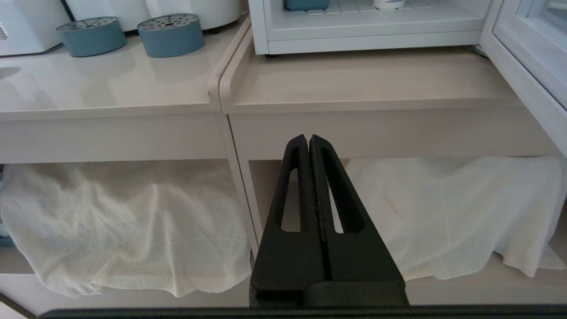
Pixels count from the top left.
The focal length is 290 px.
Q: If I'm looking through this camera, how far away is point <161, 101>? Report lengths in inches. Tell me briefly.
A: 15.9 inches or so.
Q: Along the viewing direction, how far away is point <60, 135>? Report lengths in inches. Tell me briefly.
A: About 17.5 inches from the camera.
Q: Where along the depth axis is point <440, 239>, counting from the camera? Report lengths in inches. Tell me briefly.
A: Approximately 25.4 inches.
Q: Let me know the depth of point <196, 103>. Report lengths in inches. Answer in a sentence.
A: I'd estimate 15.4 inches.
Q: Which has the lower depth value, point <319, 15> or point <262, 99>? Tell me briefly.
A: Point <262, 99>, I think.
Q: Is point <459, 252> at less than 60 inches from the camera? Reply YES or NO.
A: YES
